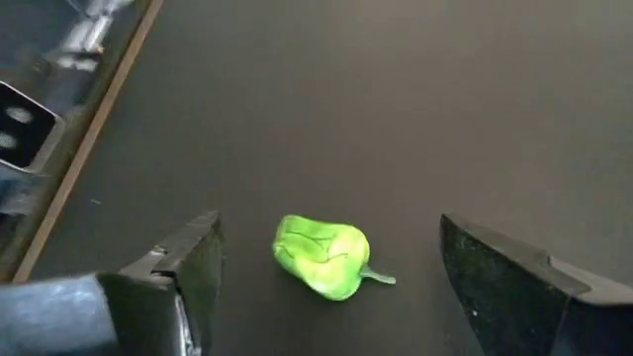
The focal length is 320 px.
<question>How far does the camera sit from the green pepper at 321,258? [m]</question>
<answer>0.119 m or so.</answer>
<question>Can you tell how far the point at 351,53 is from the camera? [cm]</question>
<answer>Depth: 19.5 cm.</answer>
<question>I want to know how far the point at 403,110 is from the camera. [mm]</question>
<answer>The depth is 165 mm.</answer>
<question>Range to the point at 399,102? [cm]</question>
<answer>16.8 cm, roughly.</answer>
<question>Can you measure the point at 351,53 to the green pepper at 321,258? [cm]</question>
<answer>They're about 13.1 cm apart.</answer>
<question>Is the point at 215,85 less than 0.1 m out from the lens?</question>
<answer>No</answer>
